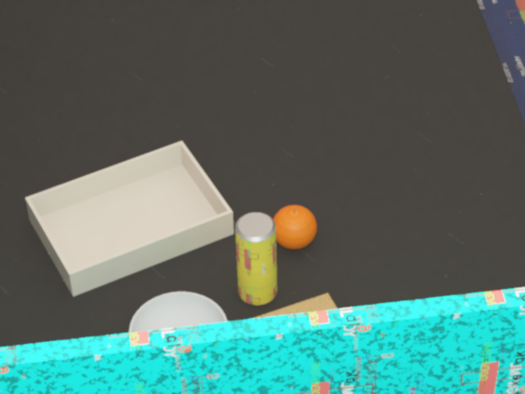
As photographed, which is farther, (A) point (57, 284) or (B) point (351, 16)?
(B) point (351, 16)

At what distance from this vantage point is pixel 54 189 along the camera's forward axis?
2071 millimetres

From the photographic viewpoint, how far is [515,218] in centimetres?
207.4

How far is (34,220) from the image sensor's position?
2058 mm

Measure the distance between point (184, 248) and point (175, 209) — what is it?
85mm

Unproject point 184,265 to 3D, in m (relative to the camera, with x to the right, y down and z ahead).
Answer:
(-0.109, 0.096, 2.023)

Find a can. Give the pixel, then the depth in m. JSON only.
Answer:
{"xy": [256, 258], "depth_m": 1.897}

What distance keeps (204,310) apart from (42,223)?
272mm

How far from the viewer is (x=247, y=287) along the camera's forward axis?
1.943 m

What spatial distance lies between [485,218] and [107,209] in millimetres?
545

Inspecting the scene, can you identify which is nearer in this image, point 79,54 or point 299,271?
point 299,271

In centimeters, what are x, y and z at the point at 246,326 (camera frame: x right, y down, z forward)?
(-1.4, 11.1, 124.1)

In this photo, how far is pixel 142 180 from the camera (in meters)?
2.139

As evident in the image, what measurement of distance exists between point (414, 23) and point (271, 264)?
0.649 metres

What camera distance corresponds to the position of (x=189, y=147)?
2.193 meters

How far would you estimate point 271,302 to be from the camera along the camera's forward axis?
197.2cm

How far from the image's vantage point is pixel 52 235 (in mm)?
2064
